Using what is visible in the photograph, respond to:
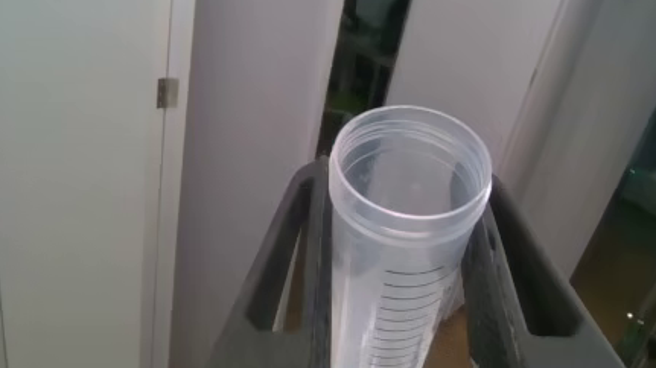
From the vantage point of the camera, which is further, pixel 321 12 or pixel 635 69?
pixel 635 69

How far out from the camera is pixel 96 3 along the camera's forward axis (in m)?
0.715

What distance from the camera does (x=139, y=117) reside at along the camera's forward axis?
734 mm

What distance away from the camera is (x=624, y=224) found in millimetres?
2976

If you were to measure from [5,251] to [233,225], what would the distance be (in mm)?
435

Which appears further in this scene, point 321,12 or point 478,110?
point 478,110

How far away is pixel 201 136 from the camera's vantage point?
1.031 metres

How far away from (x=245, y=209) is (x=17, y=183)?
409 millimetres

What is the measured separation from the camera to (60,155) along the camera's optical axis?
83.1 cm

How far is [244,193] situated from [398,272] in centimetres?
93.8

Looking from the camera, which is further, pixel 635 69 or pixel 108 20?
pixel 635 69

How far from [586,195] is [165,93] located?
1.703m

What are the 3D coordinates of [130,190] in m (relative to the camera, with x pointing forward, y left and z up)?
(0.779, 0.305, -0.011)

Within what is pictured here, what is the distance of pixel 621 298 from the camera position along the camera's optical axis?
2172 mm

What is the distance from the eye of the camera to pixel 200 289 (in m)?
1.161

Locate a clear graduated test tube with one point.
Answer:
[402, 271]

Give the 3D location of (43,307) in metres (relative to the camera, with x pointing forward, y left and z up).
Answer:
(0.971, 0.550, -0.241)

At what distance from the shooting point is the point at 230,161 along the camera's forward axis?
3.339 feet
